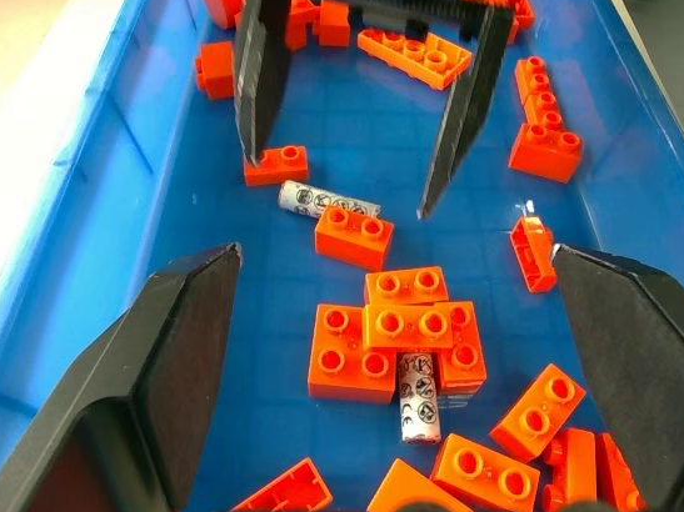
Were the photo printed and hung upside down on a wall, which of the square orange toy brick at <352, 237> or the orange curved block at <540, 412> would be seen nearer the floor?
a) the orange curved block b) the square orange toy brick
=> b)
If a zoomed-in crop is centered on the orange curved block at <540, 412> and I want it on the square orange toy brick at <352, 237> instead, which way do I slide the crop, left or right?
a) right b) left
=> b)
If a robot used the orange curved block at <540, 412>'s position as its estimate of where the square orange toy brick at <352, 237> is, which way would that estimate be off in the image, left or right?
a) right b) left
=> a)
